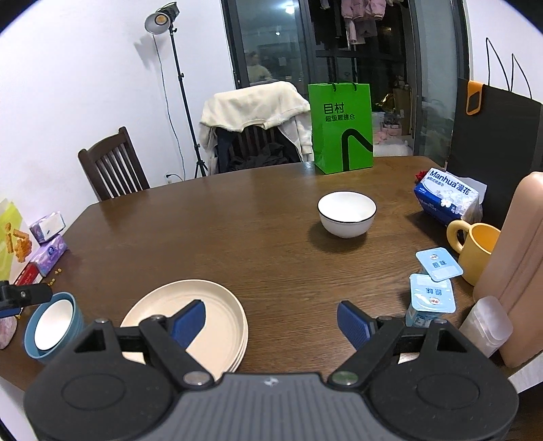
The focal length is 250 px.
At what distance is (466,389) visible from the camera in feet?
0.137

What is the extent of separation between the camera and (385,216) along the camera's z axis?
1.713 feet

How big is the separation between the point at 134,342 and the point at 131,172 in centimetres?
137.8

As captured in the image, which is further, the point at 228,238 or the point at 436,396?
the point at 228,238

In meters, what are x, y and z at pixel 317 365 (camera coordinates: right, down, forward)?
(0.057, 0.154, 0.294)

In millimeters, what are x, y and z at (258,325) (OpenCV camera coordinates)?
(-21, 117, 356)

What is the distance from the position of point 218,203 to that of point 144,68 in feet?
4.944

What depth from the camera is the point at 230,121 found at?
4.328 feet

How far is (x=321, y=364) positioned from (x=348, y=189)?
47.5 cm

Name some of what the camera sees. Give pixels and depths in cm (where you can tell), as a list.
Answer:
- tall pinkish container [519,265]
- green paper bag [341,127]: 64.9 cm
- yellow mug [475,251]: 31.3 cm
- blue tissue pack [447,195]: 40.5 cm
- blue bowl [51,325]

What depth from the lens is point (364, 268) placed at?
0.414 m

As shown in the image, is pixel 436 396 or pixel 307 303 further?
pixel 307 303

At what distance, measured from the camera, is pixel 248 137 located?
142.5 centimetres

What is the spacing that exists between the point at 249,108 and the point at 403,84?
3.129 meters

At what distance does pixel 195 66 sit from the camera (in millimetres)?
1459

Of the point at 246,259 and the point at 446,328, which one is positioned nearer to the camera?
the point at 446,328

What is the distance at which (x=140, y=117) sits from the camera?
1.319 metres

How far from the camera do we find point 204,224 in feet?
1.926
